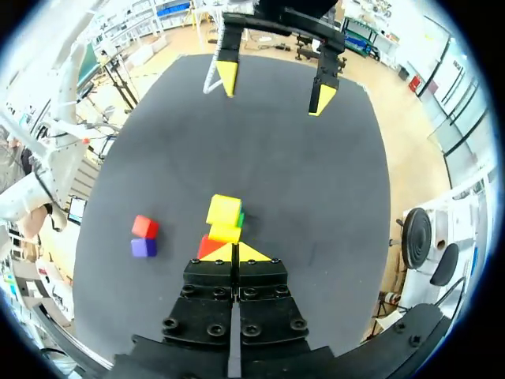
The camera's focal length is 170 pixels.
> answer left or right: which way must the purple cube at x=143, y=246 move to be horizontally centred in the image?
right
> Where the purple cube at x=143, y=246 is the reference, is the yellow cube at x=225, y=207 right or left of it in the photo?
right
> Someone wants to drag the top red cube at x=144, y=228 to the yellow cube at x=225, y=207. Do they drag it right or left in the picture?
right
